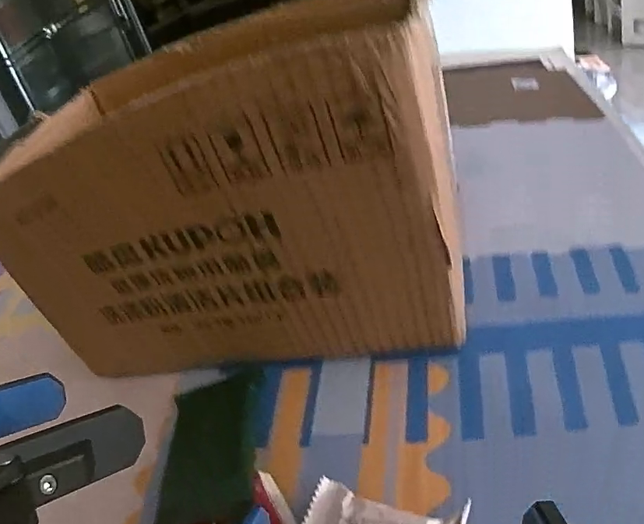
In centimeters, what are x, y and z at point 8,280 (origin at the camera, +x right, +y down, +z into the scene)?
(-38.7, -0.3, 50.4)

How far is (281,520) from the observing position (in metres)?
0.173

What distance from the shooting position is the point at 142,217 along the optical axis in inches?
7.46

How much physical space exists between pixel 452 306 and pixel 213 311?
4.32 inches

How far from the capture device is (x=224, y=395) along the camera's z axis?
22.5 centimetres

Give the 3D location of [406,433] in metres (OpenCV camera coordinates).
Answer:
(0.036, 0.073, 0.194)

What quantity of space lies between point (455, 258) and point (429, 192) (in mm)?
49

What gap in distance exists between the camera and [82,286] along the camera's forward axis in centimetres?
22.5

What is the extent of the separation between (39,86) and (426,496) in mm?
2141

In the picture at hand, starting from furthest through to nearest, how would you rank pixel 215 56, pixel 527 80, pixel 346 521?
pixel 527 80 → pixel 215 56 → pixel 346 521

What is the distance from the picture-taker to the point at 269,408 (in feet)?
0.752

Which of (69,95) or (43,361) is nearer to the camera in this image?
(43,361)

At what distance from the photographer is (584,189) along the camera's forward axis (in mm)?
289

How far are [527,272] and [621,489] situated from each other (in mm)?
131

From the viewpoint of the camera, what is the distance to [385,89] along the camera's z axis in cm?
14.0

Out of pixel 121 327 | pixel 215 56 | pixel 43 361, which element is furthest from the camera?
pixel 43 361

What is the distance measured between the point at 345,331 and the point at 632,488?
0.142m

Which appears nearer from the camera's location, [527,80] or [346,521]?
[346,521]

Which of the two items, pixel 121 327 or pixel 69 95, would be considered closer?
pixel 121 327

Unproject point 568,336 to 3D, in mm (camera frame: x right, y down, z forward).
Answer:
(117, 32, 205)

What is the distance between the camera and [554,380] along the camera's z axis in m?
0.190

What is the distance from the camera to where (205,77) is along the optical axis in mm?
146

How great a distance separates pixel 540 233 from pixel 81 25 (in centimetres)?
184.1
